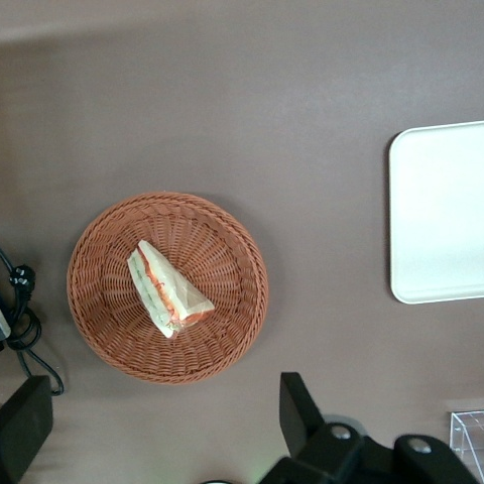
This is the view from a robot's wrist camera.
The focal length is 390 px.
Operator: Where would the sandwich land, top or bottom, once the image is given a quarter-turn clockwise? Format: JSON
Robot: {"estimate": "top"}
Operator: Would turning the camera right reduce the error in centring the basket at x=108, y=333? Format: JSON
Robot: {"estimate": "no"}
Operator: If the sandwich were pushed a little toward the right edge of the frame, would it get farther from the centre? Format: JSON
Robot: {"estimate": "no"}
Operator: Hit the tray at x=455, y=212 from its left side, as seen in the image: would it move toward the picture's middle? Format: JSON
Robot: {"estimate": "no"}
